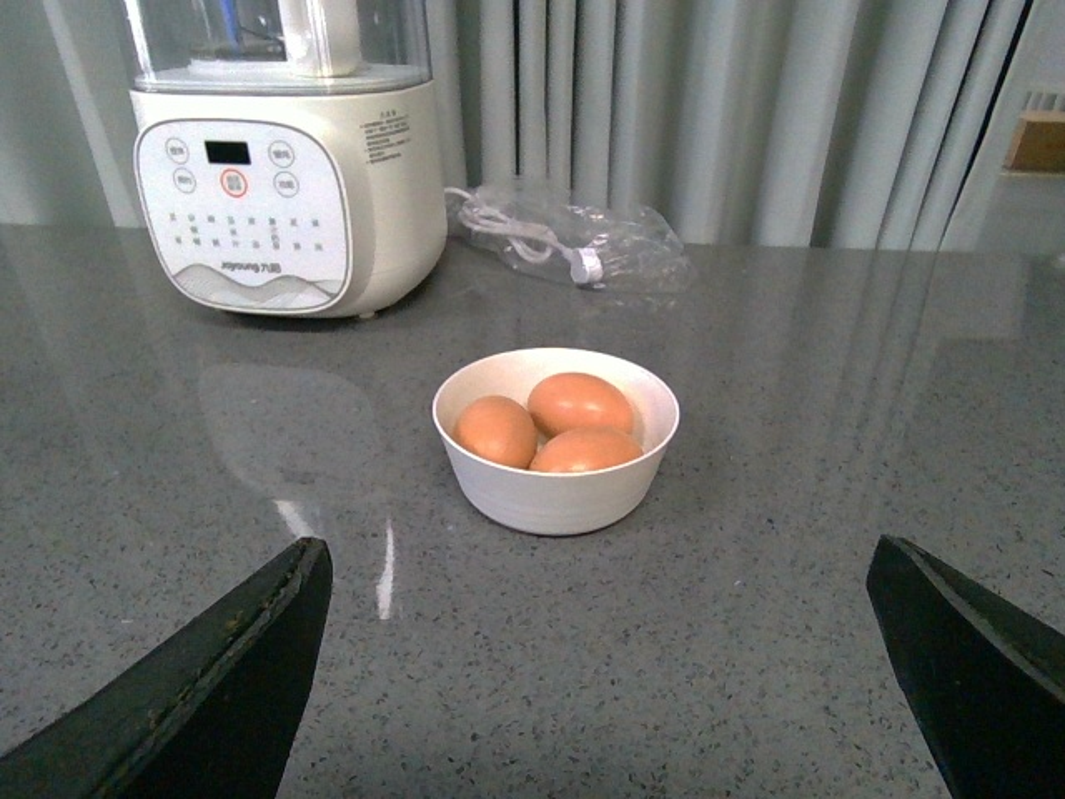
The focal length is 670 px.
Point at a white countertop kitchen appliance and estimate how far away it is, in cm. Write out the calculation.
Location: (287, 158)
Opposite edges: (135, 158), (438, 158)
Size in pixels = 438 − 135 = 303 px
Actual size ≈ 21.0 cm
Distance = focal length × actual size / size in pixels = 670 × 21.0 / 303 = 46.4 cm
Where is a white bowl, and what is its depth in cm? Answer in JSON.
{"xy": [538, 503], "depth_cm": 28.7}
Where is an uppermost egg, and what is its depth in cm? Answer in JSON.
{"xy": [568, 400], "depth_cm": 34.2}
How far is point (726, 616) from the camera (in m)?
0.270
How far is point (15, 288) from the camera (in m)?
0.578
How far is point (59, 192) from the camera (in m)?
0.756
